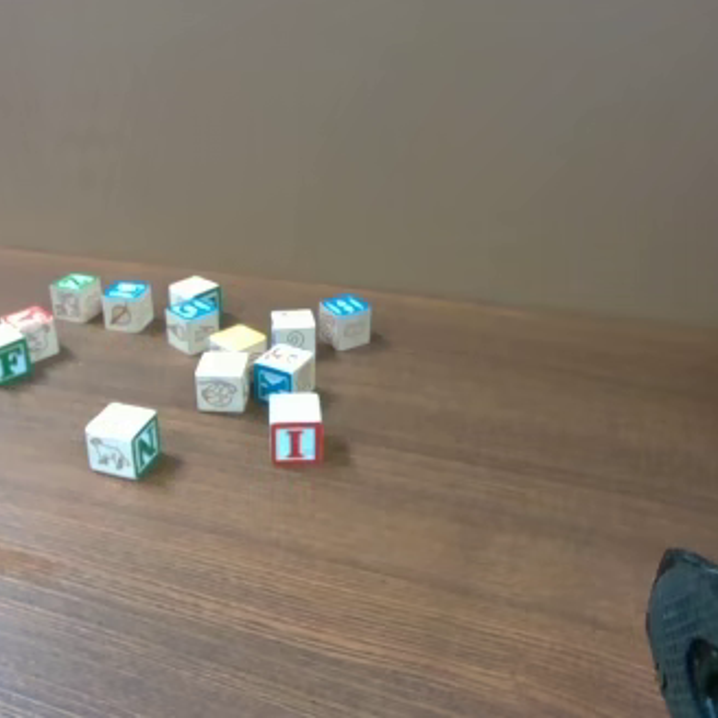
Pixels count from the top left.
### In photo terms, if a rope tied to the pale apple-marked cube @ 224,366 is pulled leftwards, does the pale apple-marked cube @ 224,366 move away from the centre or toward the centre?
away from the centre

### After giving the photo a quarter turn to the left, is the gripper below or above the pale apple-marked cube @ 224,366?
above

